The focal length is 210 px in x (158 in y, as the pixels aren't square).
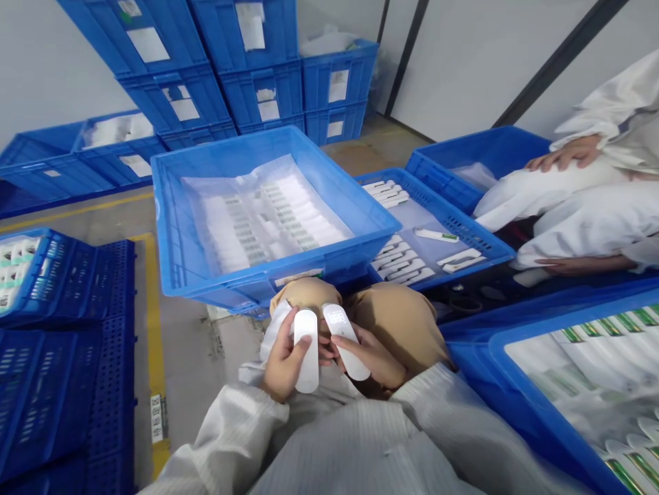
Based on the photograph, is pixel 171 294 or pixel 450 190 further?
pixel 450 190

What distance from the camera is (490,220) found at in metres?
0.818

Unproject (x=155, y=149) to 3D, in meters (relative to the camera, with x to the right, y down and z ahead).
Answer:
(-0.971, -0.729, 1.069)

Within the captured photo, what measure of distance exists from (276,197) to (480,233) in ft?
2.267

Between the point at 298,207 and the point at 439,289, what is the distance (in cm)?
64.8

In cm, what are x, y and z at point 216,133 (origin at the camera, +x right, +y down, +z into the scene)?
(-64.4, -85.8, 113.8)

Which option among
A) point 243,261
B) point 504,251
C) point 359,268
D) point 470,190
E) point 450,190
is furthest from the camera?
point 450,190

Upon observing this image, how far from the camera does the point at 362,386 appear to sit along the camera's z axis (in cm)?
33.0

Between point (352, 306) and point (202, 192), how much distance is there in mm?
636

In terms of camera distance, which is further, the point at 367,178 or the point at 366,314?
the point at 367,178

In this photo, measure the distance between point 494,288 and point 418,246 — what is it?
424 mm

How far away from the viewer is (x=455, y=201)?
40.30 inches

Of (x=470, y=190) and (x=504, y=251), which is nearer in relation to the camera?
(x=504, y=251)

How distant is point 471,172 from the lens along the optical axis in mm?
1405

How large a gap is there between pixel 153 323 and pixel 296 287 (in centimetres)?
80.8

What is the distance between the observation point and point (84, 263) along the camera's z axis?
2.407ft

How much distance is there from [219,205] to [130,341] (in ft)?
2.585

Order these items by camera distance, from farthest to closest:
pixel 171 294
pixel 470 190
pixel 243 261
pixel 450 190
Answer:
pixel 450 190, pixel 470 190, pixel 243 261, pixel 171 294

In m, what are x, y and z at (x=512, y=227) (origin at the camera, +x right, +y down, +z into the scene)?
(0.842, -0.124, 1.152)

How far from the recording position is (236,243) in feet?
1.879

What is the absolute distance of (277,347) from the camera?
0.311 metres

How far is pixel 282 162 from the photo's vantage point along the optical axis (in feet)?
2.300

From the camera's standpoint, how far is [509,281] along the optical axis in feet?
3.105
